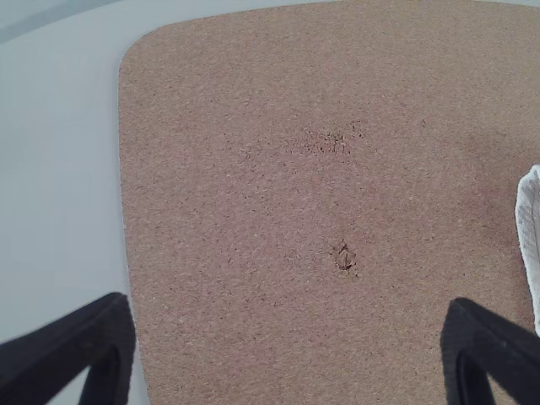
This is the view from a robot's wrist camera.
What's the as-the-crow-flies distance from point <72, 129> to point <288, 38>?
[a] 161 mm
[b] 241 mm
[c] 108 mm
[a] 161 mm
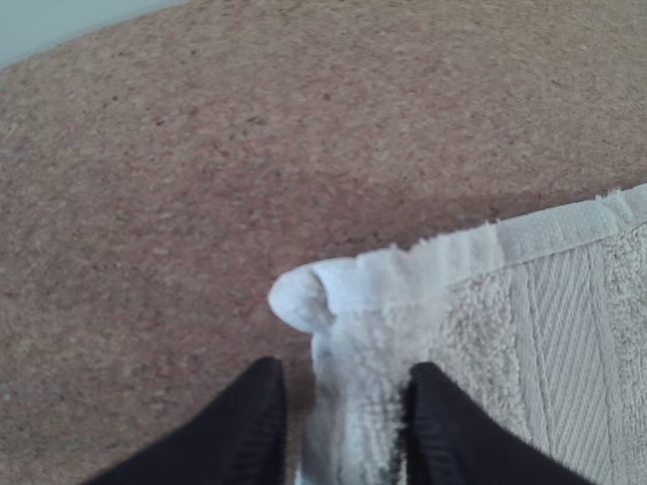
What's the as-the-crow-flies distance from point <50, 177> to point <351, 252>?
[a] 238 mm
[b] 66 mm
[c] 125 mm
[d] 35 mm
[b] 66 mm
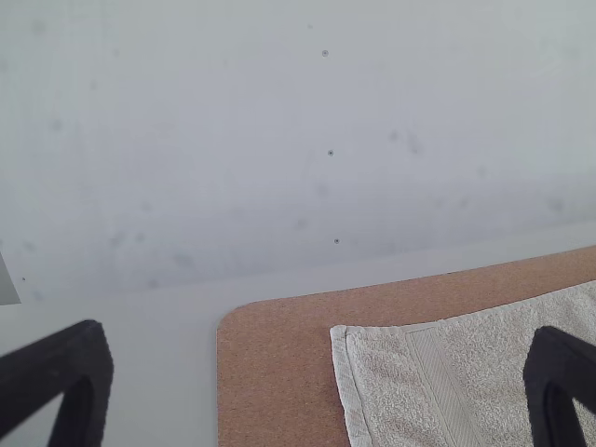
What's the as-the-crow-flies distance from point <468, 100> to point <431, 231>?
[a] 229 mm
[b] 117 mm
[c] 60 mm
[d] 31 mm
[a] 229 mm
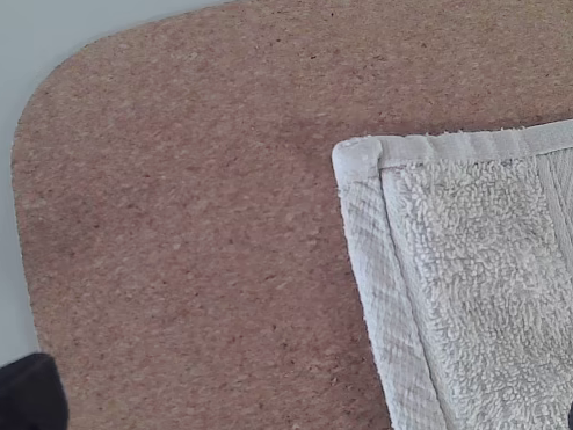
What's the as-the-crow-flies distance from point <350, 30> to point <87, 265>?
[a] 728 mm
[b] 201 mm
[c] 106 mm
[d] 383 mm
[c] 106 mm
